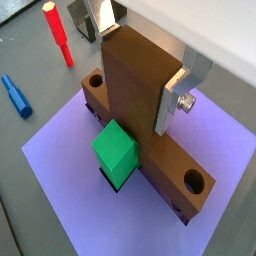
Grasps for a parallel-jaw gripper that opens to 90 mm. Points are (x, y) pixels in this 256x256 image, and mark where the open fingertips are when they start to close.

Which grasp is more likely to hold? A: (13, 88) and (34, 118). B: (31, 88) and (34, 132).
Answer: A

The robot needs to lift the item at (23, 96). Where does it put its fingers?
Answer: [[11, 113], [31, 95]]

